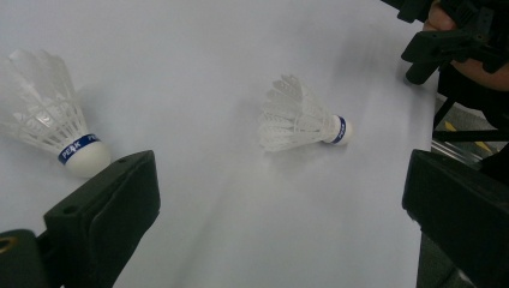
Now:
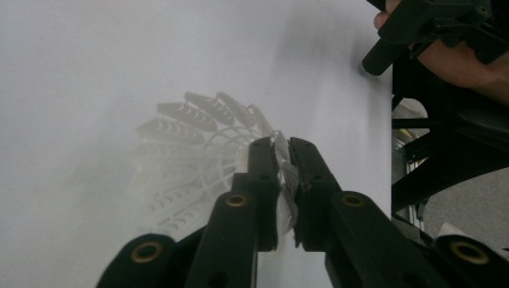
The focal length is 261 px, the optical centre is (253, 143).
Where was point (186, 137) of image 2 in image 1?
[275, 124]
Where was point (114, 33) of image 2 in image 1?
[229, 63]
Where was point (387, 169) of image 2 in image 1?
hidden
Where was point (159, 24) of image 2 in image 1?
[253, 55]
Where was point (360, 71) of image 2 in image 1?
[404, 81]
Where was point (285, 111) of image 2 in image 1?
[339, 110]
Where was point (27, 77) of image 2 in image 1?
[190, 90]
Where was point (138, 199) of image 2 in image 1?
[249, 158]
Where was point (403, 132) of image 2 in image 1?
[480, 145]
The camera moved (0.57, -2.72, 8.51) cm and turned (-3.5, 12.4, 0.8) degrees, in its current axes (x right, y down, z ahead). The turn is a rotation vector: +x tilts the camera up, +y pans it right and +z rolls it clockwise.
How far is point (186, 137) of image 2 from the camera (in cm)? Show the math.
Same point in image 1: (275, 124)
Lens distortion: small
Without the rotation = (275, 124) rotated by (3.5, -12.4, -0.8) degrees = (218, 108)
Parallax in x = 218 − 186 = 32 px
Pixels from centre = 218 − 253 = -35 px
Depth = (focal length × move right − pixels from centre × move ahead) / parallax = (261 × 0.57 − (-35) × 8.51) / 32 = (148.77 − (-297.85)) / 32 = 446.62 / 32 = 14.0 cm
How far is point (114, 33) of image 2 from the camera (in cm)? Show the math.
Same point in image 1: (229, 63)
Lens distortion: small
Without the rotation = (229, 63) rotated by (3.5, -12.4, -0.8) degrees = (167, 42)
Parallax in x = 167 − 114 = 53 px
Pixels from centre = 167 − 253 = -86 px
Depth = (focal length × move right − pixels from centre × move ahead) / parallax = (261 × 0.57 − (-86) × 8.51) / 53 = (148.77 − (-731.86)) / 53 = 880.63 / 53 = 16.6 cm
